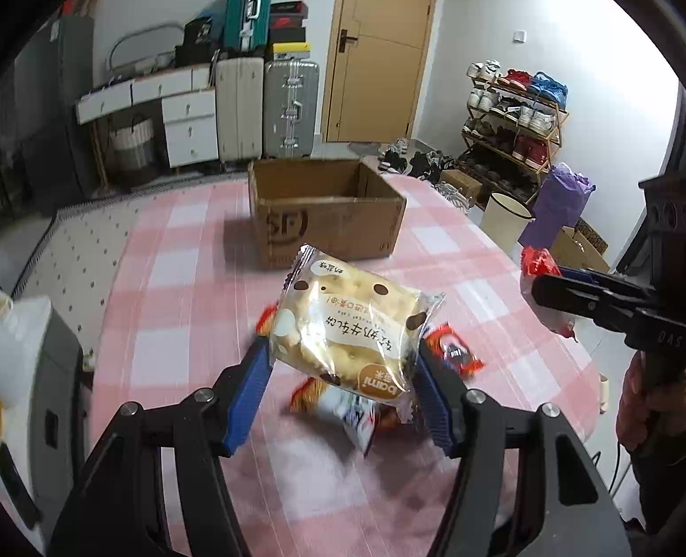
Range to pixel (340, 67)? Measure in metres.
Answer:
Pixel (340, 67) sits about 1.950 metres away.
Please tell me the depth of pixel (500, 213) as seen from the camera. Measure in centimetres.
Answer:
124.3 centimetres.
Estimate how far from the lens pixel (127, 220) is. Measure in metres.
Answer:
Somewhere near 1.202 metres.
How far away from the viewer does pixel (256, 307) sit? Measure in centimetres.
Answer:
Its depth is about 34.9 centimetres.
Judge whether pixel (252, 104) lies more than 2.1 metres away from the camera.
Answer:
No
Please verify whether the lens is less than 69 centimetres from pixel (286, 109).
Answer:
No
